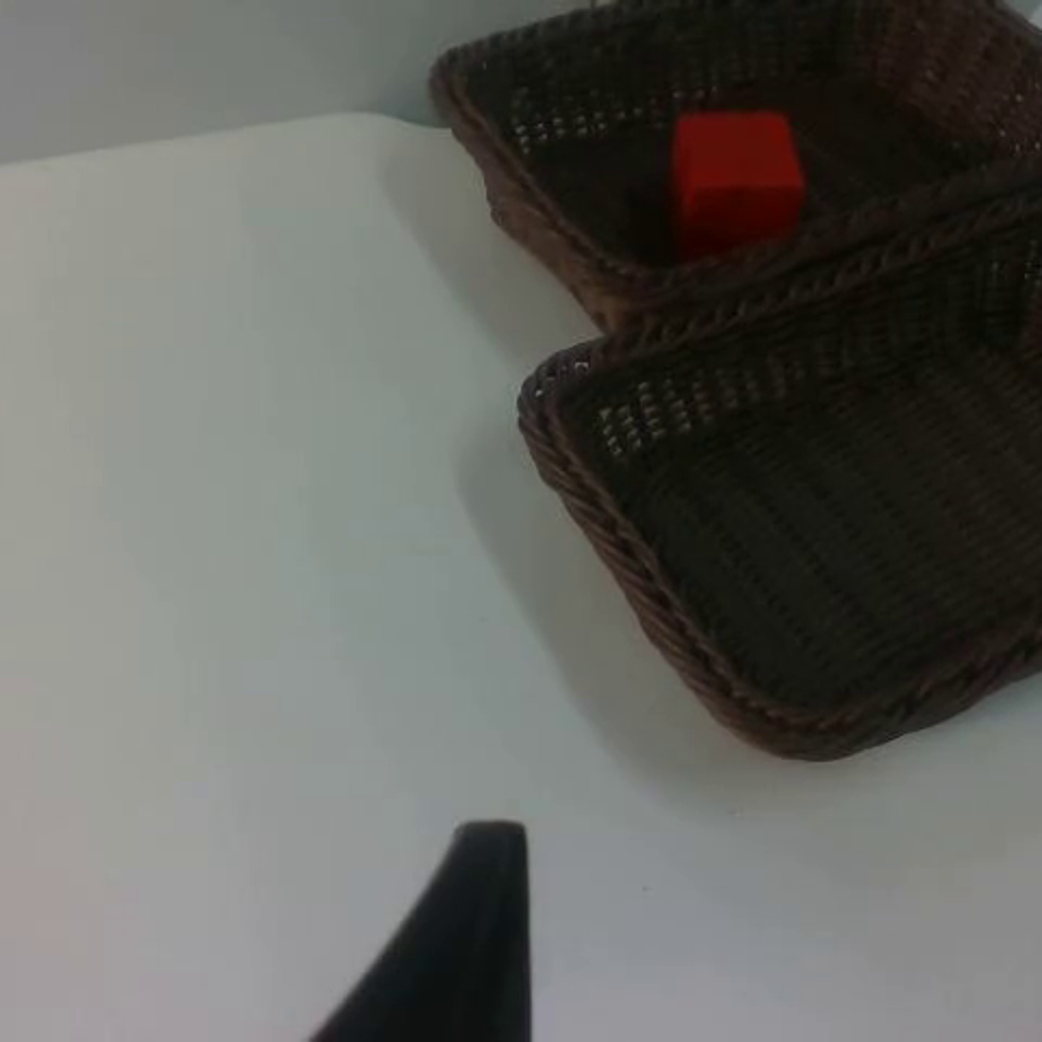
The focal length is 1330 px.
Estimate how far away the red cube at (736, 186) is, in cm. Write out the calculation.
Actual span ≈ 5.4 cm
Opposite edges: (676, 186), (804, 186)
Span in pixels = 804 − 676 = 128 px
Depth = focal length × actual span ÷ span in pixels = 1330 × 5.4 ÷ 128 = 56.1 cm
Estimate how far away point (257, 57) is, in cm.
66.2
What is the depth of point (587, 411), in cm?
51.2
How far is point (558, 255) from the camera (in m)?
0.55
